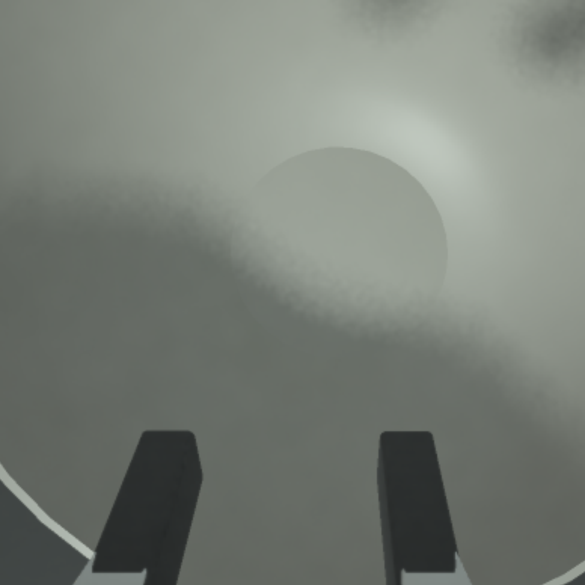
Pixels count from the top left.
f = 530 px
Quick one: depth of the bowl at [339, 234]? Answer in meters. around 0.176 meters
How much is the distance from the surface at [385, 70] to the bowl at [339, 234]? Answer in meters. around 0.051 meters
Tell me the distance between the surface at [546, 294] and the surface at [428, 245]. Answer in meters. around 0.040 meters
